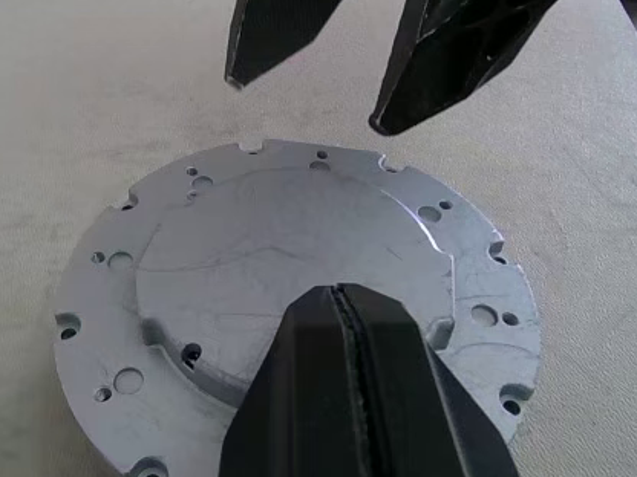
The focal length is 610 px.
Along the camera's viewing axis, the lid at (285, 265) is 11.6 centimeters out.
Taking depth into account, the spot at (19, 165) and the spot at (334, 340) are 15.4 centimeters apart.
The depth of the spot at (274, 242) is 12.0 centimeters.
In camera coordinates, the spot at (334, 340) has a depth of 7.4 centimeters.
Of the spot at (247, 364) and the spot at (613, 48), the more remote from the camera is the spot at (613, 48).
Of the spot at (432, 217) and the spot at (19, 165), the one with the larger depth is the spot at (19, 165).
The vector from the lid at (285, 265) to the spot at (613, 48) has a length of 21.9 centimeters.
